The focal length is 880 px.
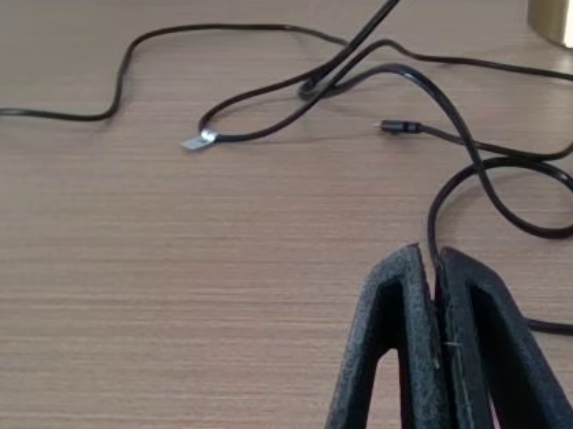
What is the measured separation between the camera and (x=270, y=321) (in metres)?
0.35

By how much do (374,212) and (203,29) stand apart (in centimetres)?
24.7

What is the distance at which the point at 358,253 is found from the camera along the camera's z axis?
37.9 centimetres

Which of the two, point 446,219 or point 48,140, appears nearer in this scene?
point 446,219

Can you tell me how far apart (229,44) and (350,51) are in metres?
0.09

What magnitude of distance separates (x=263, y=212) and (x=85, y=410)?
0.445ft

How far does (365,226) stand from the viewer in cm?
39.7

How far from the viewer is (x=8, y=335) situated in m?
0.35

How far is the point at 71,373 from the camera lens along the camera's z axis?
1.079ft

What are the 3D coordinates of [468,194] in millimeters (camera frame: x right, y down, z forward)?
(87, -9, 413)

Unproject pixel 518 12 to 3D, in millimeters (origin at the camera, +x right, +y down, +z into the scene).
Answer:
(157, -134, 594)

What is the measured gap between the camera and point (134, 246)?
1.297ft

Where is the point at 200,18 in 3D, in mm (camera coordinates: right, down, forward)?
(-56, -131, 619)

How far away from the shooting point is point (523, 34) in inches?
22.16

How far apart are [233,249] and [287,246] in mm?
24

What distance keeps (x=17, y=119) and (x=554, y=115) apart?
29.5 cm

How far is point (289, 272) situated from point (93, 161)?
0.14 m

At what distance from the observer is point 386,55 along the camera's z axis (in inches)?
21.68

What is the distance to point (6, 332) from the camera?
1.155 feet
